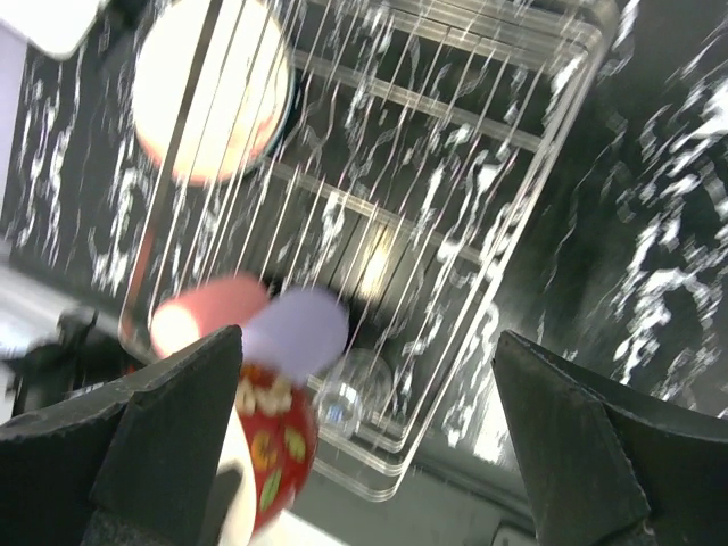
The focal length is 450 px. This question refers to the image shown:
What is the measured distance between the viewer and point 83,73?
593 mm

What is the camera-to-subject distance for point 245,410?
245 millimetres

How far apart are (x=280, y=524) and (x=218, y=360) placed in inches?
18.37

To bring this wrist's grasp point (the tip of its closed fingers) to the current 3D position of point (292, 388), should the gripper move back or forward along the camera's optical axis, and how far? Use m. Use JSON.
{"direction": "forward", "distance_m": 0.129}

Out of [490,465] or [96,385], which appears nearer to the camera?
[490,465]

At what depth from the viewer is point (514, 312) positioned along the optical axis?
1.350 ft

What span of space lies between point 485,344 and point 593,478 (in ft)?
1.142

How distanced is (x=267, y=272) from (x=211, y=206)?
11.0 centimetres

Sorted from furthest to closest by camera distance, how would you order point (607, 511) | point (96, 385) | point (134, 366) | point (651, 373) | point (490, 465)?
1. point (134, 366)
2. point (96, 385)
3. point (490, 465)
4. point (651, 373)
5. point (607, 511)

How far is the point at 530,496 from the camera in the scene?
4.51 inches

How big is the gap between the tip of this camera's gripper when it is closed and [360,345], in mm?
323

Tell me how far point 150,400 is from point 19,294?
0.742 meters

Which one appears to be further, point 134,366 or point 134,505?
point 134,366

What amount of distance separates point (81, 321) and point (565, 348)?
1.942 ft

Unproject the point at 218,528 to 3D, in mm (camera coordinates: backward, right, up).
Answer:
(-277, -94, -157)

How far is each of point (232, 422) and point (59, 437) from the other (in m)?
0.189

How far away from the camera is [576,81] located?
38.6cm

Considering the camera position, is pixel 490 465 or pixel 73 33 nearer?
pixel 490 465

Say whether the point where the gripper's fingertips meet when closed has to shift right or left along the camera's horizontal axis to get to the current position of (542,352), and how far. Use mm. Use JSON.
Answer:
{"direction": "right", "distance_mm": 47}

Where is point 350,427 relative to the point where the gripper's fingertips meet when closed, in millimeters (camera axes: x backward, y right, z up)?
(-242, -14, -112)

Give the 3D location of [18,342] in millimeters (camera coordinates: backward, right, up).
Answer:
(-664, -528, -98)

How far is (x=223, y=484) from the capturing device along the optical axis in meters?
0.283

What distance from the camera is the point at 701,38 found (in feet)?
1.156

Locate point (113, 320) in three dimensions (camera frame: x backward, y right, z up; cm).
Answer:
(-59.0, -34.1, -5.6)

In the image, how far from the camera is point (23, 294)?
2.147ft

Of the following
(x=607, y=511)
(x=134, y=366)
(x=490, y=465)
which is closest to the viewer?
(x=607, y=511)

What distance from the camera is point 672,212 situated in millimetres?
364
